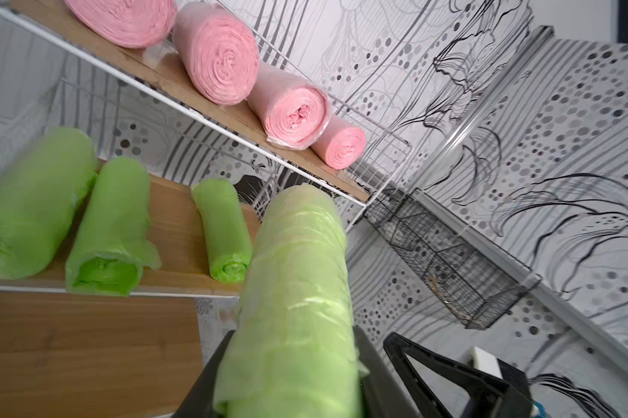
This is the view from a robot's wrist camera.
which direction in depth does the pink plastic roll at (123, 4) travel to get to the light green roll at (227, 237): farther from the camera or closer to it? Farther.
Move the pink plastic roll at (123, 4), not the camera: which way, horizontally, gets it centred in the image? Right.
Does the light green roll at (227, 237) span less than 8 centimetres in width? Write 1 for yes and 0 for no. 1
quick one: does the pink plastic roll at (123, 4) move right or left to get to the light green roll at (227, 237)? Right.
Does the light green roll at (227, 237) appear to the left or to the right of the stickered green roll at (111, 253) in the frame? Right.
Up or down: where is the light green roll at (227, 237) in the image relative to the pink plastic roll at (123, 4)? Down.
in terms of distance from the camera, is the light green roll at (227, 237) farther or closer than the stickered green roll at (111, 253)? Farther.
